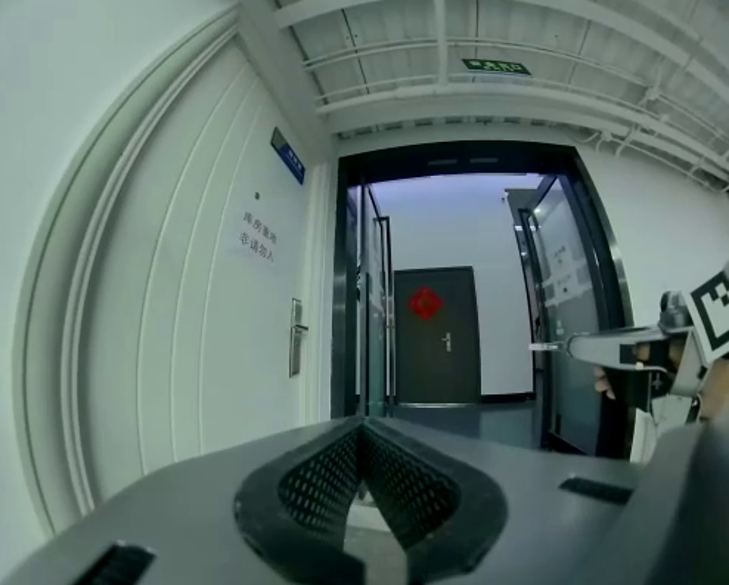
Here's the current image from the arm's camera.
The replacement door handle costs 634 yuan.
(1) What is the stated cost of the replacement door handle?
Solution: 634 yuan
(2) Give the depth of the point at 267,340 relative to the camera. (Unit: m) Answer in JSON.
Solution: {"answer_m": 0.8}
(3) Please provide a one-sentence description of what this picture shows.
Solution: The picture shows a wide-angle view from a gripper in an indoor corridor, with a closed white door on the left, an open glass doorway ahead leading to a dark door with a red decoration, and a hand holding a device on the right.
